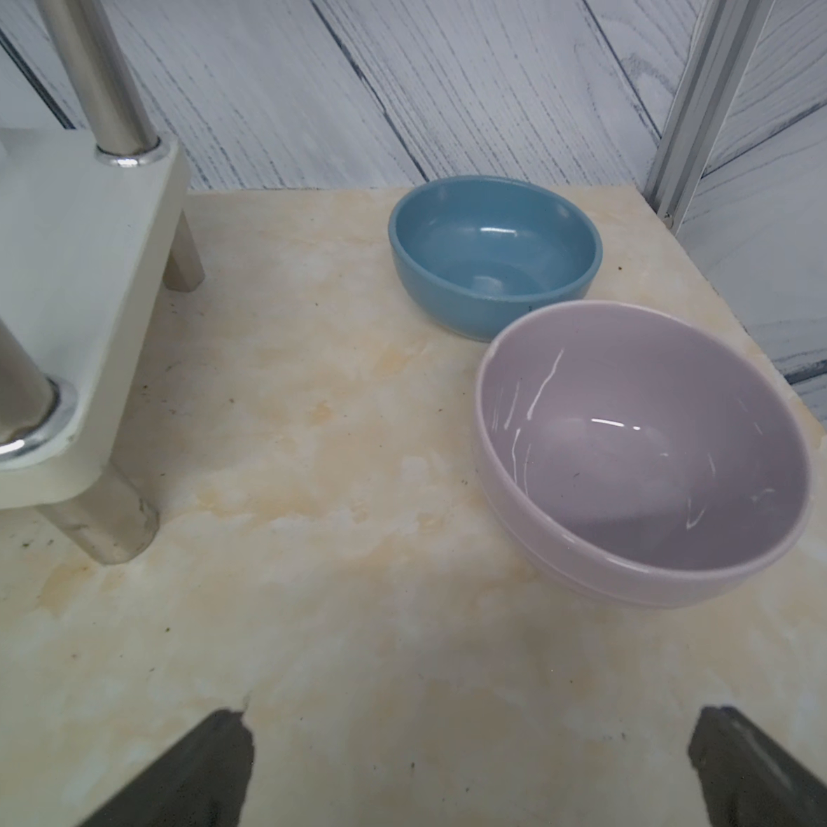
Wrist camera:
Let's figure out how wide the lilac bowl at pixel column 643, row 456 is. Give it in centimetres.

11.1 cm

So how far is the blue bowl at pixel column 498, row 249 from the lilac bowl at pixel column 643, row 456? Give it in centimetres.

15.8 cm

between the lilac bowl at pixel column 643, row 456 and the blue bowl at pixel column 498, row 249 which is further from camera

the blue bowl

